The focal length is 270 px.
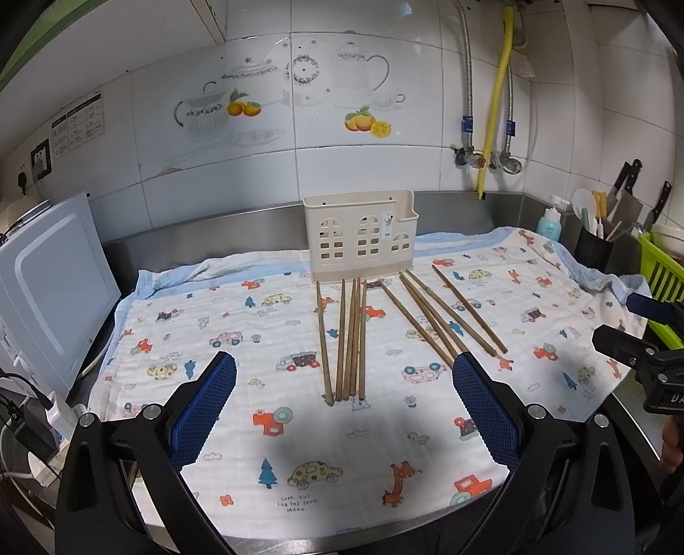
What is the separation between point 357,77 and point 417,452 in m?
0.604

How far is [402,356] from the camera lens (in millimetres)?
326

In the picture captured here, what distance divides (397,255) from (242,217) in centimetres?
30.2

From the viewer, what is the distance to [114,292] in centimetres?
41.1

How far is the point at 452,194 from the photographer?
58.5 cm

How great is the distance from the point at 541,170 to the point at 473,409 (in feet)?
2.585

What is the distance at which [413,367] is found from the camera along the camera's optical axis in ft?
1.019

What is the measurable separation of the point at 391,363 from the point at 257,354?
0.569 ft

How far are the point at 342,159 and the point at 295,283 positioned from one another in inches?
10.44

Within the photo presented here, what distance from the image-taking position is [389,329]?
1.215 feet

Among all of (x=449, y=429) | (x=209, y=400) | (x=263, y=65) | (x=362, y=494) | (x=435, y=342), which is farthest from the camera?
(x=263, y=65)

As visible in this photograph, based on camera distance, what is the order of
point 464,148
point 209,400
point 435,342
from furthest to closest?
point 464,148 → point 435,342 → point 209,400

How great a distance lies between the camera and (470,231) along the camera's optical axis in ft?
2.136

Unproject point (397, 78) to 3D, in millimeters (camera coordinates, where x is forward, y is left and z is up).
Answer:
(438, -114, 412)

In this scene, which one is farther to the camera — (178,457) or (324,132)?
(324,132)

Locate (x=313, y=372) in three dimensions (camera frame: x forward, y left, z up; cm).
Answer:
(31.1, 3.4, -11.5)

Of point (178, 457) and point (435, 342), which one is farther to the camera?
point (435, 342)

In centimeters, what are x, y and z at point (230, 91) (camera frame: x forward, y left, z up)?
(37.9, 20.8, 34.6)

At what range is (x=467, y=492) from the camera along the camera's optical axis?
0.548ft

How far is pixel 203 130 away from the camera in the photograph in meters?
0.404

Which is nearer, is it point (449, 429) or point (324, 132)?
point (449, 429)

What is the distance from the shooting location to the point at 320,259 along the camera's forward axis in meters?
0.451

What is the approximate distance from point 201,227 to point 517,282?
2.075 feet
